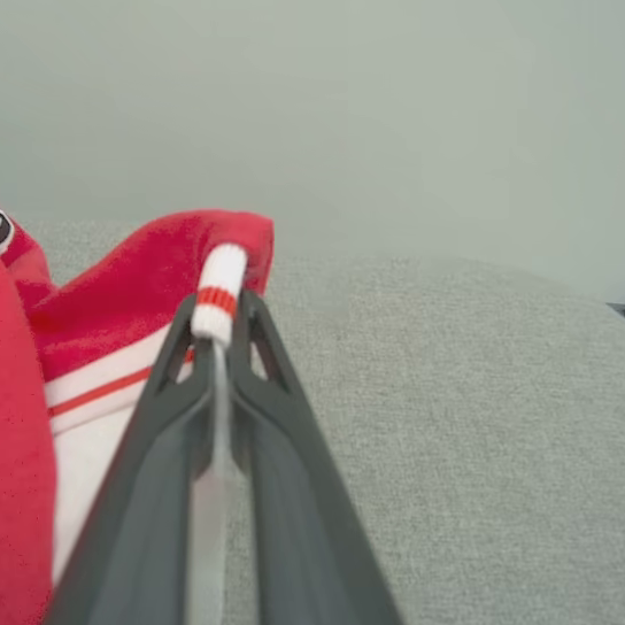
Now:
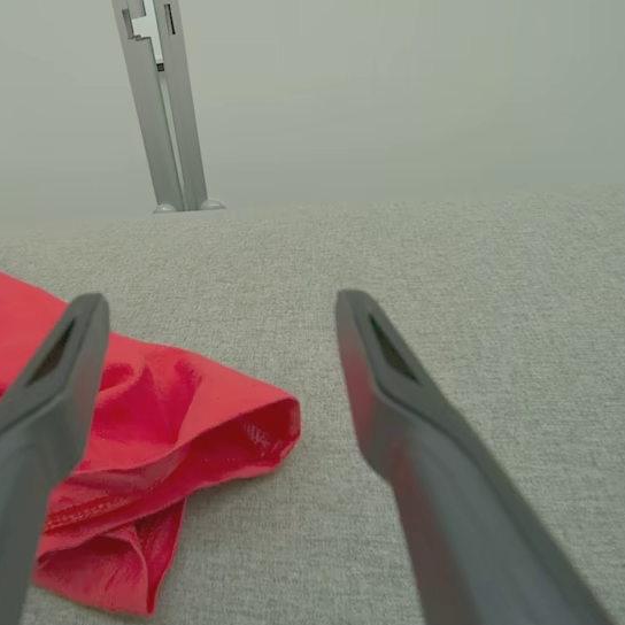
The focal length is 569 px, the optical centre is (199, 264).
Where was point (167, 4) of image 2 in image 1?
out of view
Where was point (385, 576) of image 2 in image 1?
out of view
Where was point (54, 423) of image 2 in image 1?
on the gripper
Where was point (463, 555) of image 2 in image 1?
on the gripper
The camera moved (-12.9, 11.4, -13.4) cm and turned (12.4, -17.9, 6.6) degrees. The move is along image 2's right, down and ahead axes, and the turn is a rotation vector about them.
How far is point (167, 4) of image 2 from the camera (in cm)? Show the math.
In image 1: out of view, so can't triangulate
Depth by eye ≈ 68.4 cm
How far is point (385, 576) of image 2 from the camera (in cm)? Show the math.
In image 1: out of view, so can't triangulate
Depth by eye ≈ 19.1 cm
